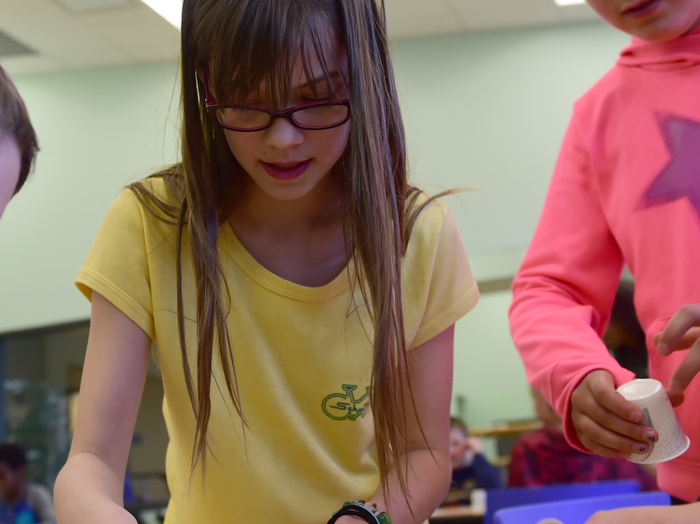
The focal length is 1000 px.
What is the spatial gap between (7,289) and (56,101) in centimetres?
137

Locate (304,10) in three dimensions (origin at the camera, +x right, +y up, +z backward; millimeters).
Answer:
(-49, 275, -1080)

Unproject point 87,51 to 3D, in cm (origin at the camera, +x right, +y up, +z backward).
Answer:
(-167, 134, -622)

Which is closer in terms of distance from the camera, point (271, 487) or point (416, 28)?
point (271, 487)

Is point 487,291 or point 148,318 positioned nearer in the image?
point 148,318

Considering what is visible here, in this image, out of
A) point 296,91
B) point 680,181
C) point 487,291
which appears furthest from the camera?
point 487,291

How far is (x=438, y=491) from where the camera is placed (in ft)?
4.00

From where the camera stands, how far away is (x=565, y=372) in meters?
1.22

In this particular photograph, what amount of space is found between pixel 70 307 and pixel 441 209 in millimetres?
5824

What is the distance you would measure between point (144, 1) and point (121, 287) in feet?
14.8

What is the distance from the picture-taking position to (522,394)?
19.1 ft

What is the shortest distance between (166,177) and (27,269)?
5936 millimetres

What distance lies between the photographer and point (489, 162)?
20.2 feet

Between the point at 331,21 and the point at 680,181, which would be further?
the point at 680,181

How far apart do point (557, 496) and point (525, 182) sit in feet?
11.4

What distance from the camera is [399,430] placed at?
1.18 m

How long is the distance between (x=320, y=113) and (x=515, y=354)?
4.77 meters

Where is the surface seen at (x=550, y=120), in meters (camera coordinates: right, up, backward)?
(1.20, 0.86, -6.12)

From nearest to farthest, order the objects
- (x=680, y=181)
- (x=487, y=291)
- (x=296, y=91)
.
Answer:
1. (x=296, y=91)
2. (x=680, y=181)
3. (x=487, y=291)

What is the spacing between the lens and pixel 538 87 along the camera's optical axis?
6.14m

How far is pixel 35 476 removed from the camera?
682cm

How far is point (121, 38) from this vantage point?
19.7 ft

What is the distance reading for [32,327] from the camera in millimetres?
6788
